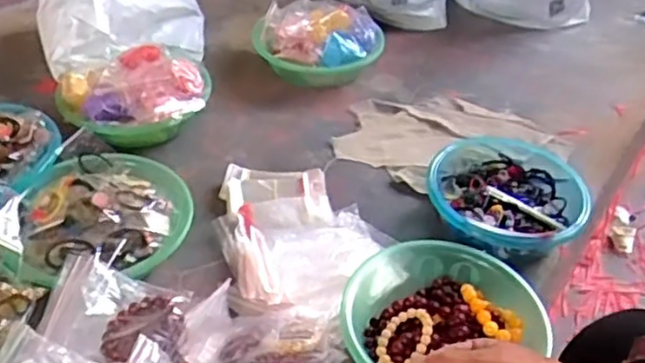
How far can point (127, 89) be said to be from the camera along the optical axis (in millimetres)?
1073

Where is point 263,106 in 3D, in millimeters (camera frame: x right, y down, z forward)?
(-105, -134, 1214)

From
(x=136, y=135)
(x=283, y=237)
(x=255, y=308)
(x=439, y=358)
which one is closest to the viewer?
(x=439, y=358)

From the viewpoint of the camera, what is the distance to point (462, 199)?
0.98 m

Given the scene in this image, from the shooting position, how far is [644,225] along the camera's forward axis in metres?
1.30

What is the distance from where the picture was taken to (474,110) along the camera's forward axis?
123.0 cm

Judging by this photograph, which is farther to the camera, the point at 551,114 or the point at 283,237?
the point at 551,114

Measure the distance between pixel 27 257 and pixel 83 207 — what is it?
94mm

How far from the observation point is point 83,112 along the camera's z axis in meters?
1.05

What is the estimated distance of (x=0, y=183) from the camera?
0.91 metres

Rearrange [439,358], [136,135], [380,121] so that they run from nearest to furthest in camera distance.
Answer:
[439,358], [136,135], [380,121]

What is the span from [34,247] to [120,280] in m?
0.14

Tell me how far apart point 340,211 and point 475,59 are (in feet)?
1.92

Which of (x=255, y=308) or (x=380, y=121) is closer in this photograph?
(x=255, y=308)

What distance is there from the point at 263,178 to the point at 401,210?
21.6cm

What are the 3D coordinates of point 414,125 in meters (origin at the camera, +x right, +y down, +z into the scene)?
(0.162, -0.099, 1.200)

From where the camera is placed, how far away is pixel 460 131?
1195mm

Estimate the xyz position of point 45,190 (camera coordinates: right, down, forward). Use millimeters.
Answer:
(-375, 12, 922)

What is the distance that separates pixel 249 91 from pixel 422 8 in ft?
1.54

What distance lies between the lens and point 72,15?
3.786ft

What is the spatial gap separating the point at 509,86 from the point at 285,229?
0.58m

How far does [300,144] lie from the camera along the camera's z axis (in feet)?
3.75

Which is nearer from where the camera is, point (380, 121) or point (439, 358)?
point (439, 358)
